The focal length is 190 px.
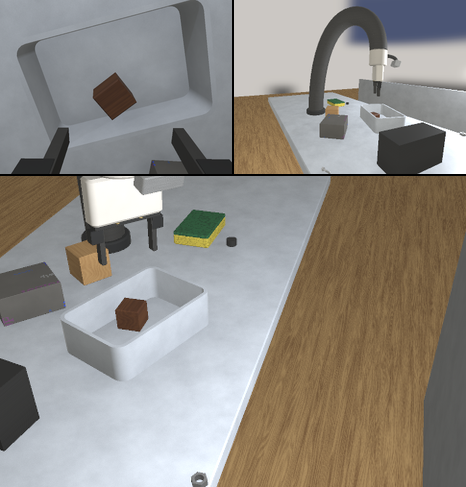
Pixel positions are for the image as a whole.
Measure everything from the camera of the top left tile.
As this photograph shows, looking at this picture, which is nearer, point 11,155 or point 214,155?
point 11,155

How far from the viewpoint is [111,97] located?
0.208m

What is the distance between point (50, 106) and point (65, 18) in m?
0.103

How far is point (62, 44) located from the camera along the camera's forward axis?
0.220 meters

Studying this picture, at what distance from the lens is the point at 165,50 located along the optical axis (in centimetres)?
23.4

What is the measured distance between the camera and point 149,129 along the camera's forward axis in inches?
8.03

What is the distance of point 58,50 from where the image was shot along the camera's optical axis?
222 mm

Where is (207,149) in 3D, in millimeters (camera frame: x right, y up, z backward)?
(133, -91, -286)

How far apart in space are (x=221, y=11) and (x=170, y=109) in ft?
0.423

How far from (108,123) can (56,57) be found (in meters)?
0.100

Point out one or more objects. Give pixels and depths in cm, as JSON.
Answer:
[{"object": "block", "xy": [113, 96], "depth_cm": 20.8}]

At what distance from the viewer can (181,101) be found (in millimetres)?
244

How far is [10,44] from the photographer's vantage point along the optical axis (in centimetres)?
21.8

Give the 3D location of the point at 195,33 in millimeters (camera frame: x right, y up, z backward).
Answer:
(81, 55, -199)

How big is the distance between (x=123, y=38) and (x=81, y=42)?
0.161 ft

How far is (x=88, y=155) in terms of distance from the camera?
27.2 cm

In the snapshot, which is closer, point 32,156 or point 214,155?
point 32,156
